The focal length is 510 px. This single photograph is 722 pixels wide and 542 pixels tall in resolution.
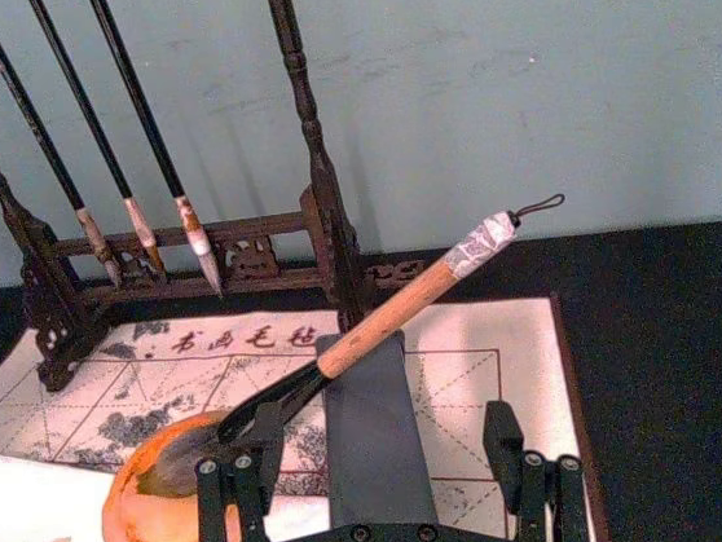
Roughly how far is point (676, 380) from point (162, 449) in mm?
311

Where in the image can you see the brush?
(390,314)

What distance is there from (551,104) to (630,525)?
0.973ft

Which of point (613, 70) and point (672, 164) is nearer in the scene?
point (613, 70)

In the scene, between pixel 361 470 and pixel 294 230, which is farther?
pixel 294 230

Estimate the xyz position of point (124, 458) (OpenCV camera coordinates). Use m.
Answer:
(-0.158, 0.125, 0.342)

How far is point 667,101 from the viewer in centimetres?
38.0

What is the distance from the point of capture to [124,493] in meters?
0.30

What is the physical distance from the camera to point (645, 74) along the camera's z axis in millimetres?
372

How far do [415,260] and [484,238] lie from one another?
26.1 centimetres

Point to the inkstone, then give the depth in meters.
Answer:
[145, 515], 0.281 meters

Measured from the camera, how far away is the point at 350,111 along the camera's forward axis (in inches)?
16.89

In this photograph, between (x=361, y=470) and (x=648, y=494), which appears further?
(x=648, y=494)

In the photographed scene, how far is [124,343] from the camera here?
0.46m

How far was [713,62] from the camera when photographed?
0.36 metres

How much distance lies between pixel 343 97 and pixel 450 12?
0.351 ft

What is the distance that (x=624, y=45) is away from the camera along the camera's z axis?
0.36m

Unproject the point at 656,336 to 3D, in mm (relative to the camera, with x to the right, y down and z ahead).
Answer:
(192, 43, 330)

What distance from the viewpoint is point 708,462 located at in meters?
0.26
